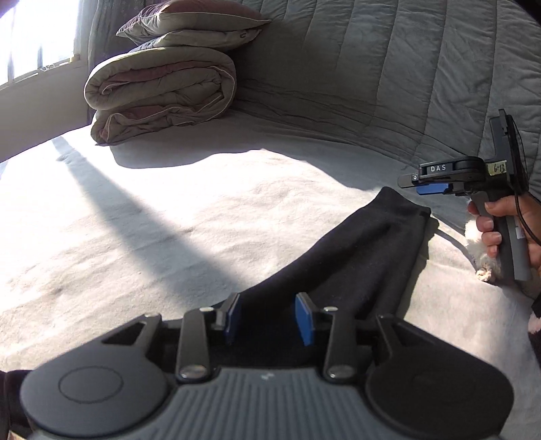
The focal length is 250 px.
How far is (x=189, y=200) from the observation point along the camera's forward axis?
1.127 ft

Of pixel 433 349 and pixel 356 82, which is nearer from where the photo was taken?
pixel 433 349

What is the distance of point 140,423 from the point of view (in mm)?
40

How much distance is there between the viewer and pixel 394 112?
0.507m

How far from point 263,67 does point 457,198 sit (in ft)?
2.450

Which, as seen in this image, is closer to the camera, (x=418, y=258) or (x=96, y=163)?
(x=418, y=258)

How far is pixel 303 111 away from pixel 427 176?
510 millimetres

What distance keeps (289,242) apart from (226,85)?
701 mm

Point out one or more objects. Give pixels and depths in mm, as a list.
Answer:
- black garment (365,244): 258 mm
- rolled beige duvet (158,91): 633 mm
- pale bed cover (168,237): 278 mm

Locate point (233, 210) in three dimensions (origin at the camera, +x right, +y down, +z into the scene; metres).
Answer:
(-0.043, -0.035, 0.327)

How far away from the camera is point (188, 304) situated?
0.208 metres

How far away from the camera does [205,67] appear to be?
0.681m

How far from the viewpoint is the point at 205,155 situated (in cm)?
48.7

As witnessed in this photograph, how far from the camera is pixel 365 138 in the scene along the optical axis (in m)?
0.537

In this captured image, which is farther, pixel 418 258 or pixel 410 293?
pixel 418 258

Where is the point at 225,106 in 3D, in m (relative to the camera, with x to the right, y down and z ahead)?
(-0.137, -0.437, 0.753)

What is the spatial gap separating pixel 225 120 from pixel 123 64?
0.382 metres

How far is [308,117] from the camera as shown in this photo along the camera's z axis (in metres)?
0.658
